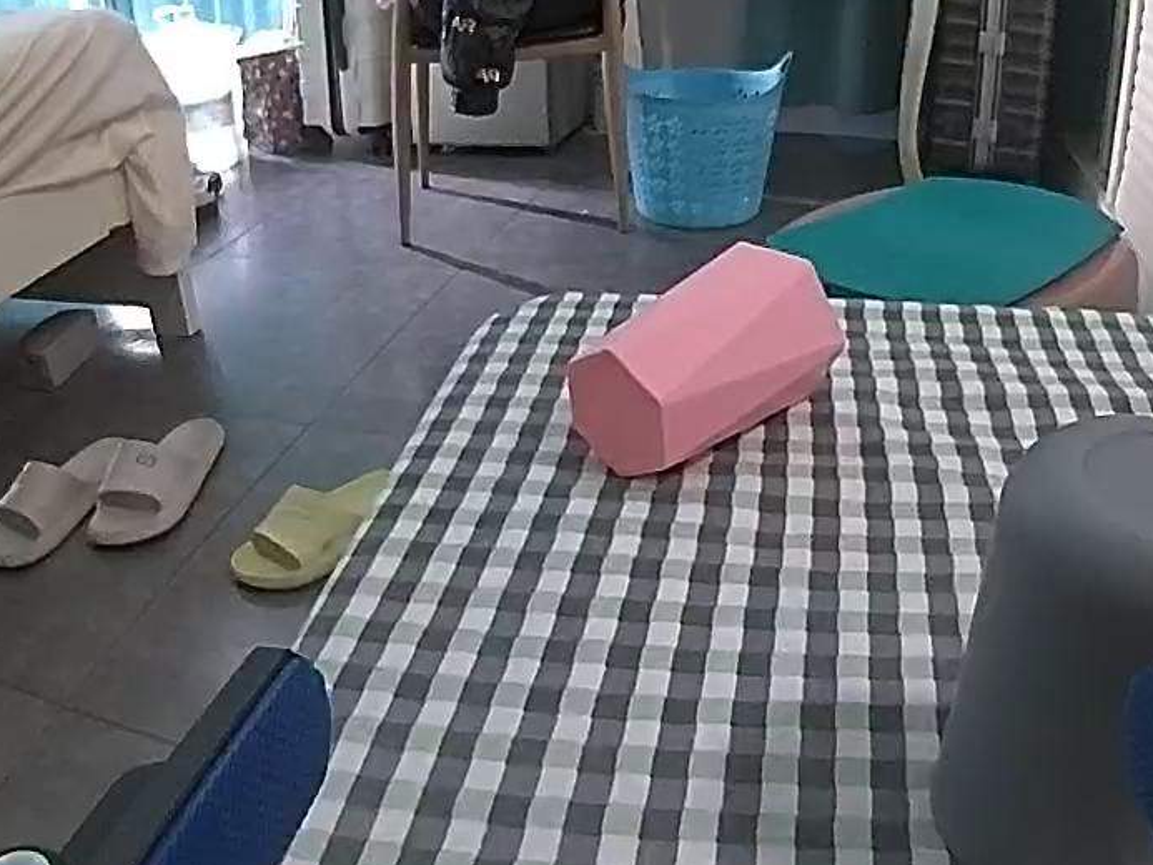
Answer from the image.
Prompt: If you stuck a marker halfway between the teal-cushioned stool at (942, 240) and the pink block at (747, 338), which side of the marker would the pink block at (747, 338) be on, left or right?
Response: left

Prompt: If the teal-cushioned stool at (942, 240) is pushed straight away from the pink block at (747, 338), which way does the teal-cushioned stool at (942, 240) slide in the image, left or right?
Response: right

